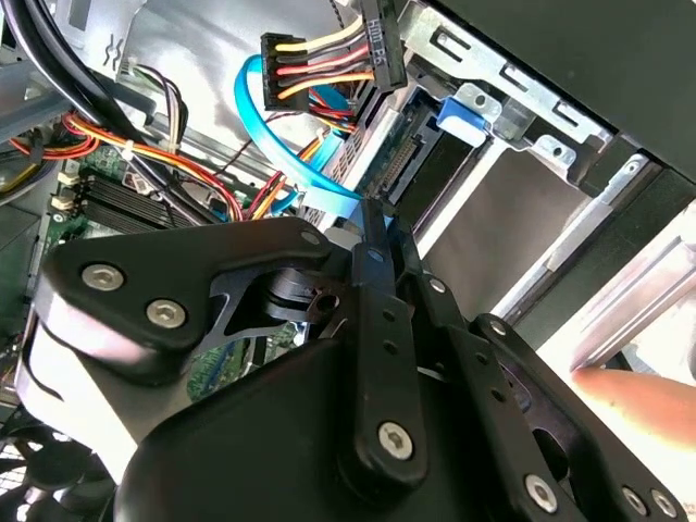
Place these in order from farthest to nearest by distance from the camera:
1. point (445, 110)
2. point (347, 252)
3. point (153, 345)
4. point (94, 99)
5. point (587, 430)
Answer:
point (94, 99), point (445, 110), point (347, 252), point (587, 430), point (153, 345)

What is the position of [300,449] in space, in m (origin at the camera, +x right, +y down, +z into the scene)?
(-0.007, 0.029, 0.065)

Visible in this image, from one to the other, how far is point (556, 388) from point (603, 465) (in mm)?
20

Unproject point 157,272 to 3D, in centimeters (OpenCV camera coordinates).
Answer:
(-3.5, 0.3, 7.9)

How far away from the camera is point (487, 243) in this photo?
0.792ft

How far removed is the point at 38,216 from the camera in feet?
1.05

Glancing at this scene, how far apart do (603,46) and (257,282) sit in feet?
0.39

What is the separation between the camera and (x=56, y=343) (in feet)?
0.23

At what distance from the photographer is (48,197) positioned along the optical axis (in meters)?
0.32

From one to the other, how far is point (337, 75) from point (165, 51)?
20.3 cm

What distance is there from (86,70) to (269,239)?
14.1 cm

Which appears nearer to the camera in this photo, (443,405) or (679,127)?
(443,405)

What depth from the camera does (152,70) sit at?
0.24 meters

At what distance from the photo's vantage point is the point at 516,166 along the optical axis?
9.64 inches

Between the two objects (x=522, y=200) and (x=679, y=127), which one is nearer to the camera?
(x=679, y=127)

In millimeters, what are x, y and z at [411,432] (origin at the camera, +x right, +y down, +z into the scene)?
(10, 27, 67)

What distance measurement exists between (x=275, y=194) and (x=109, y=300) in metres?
0.19

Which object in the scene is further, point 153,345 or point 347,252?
point 347,252

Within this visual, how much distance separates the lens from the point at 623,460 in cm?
8.3

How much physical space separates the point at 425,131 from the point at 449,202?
3.1 cm

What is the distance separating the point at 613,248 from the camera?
159 mm

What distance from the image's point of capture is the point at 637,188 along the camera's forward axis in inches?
5.89

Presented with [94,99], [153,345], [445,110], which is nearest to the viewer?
[153,345]
